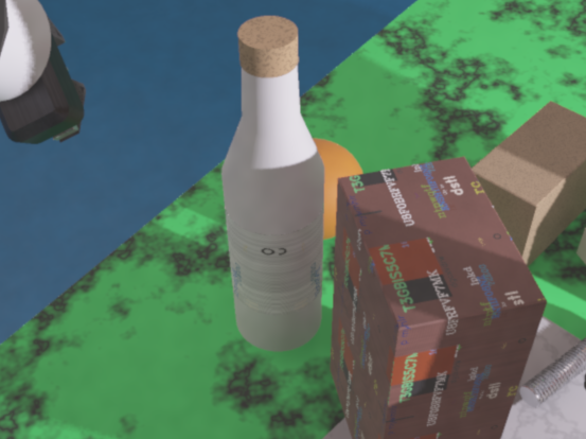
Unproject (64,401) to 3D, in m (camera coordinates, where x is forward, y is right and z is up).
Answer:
(0.531, -0.149, -0.118)

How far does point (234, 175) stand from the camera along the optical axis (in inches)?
18.16

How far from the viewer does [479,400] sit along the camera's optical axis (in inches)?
16.30

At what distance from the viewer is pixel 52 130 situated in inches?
15.38

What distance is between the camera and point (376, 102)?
74.7cm

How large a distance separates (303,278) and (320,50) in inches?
61.88

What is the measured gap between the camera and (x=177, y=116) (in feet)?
6.055

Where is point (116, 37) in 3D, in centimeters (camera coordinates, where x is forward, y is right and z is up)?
(206.9, -44.6, 45.7)

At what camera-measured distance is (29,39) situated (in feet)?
1.162

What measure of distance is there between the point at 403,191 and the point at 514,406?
0.194 meters

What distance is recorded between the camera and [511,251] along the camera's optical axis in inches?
15.13

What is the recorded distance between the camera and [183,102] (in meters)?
1.880

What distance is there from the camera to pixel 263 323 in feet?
1.764

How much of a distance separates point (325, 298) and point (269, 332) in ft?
0.207

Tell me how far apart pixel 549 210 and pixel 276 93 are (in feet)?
0.809

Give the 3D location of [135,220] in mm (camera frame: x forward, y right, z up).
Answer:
(1619, -312, -1)
